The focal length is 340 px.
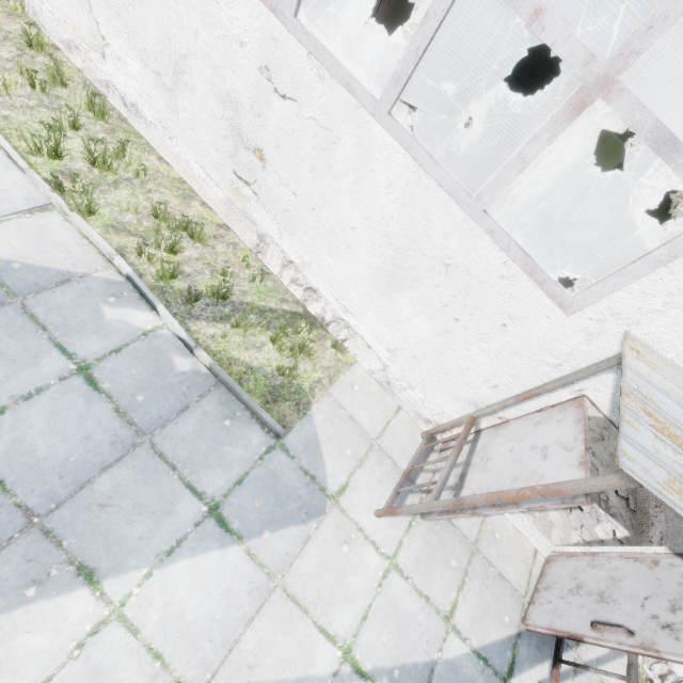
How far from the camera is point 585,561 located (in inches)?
183

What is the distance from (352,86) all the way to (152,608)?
512 cm

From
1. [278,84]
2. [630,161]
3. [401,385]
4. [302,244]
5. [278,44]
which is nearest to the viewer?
[278,44]

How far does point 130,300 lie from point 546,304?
15.1 feet

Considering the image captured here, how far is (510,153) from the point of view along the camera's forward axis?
45.6 ft

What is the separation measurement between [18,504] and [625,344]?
529 centimetres

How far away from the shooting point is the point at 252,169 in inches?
177

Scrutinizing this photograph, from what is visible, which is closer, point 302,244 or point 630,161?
point 302,244

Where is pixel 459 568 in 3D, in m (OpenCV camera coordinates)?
(1.56, 2.99, 4.50)

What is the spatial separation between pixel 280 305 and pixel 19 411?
3089mm

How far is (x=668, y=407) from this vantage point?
2.50 metres

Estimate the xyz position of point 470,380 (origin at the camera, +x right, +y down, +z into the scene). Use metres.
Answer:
(1.62, 0.49, 4.29)

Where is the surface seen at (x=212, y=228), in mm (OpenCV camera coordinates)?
(-1967, -1722, 5223)

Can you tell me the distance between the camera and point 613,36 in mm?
13922

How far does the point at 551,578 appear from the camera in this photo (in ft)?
15.6

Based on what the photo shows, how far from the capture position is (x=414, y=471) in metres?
4.88

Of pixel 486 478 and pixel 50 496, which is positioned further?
pixel 486 478

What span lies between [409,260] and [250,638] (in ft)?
13.5

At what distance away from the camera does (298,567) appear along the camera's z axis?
12.0ft

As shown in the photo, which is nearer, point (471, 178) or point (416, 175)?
point (416, 175)

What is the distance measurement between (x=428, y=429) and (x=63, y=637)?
4444mm

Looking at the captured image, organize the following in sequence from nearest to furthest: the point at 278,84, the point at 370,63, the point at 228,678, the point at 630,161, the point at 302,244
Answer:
the point at 228,678, the point at 278,84, the point at 302,244, the point at 630,161, the point at 370,63

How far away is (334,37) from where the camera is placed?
7770 millimetres
